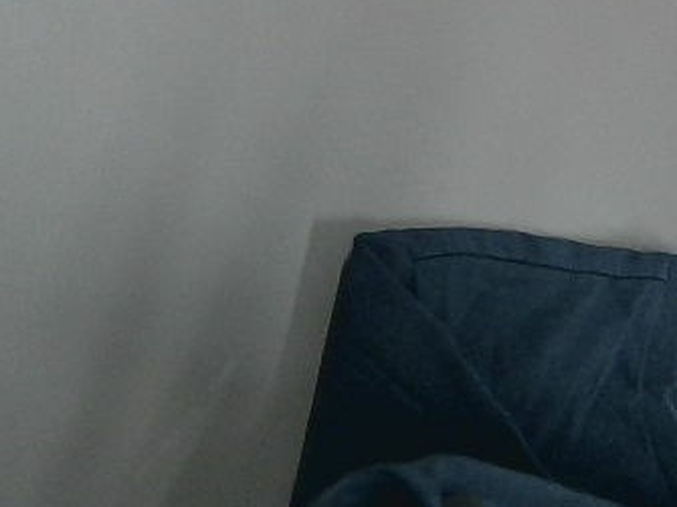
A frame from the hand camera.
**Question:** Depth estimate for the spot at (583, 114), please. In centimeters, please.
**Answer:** 35.8

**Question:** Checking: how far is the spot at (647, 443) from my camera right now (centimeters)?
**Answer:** 36.0

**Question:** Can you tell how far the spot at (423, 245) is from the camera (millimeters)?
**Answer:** 320

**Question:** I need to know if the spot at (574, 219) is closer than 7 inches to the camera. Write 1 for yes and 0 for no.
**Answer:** 0

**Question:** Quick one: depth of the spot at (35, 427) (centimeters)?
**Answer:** 25.6

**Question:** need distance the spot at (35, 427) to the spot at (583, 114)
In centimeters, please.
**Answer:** 22.6

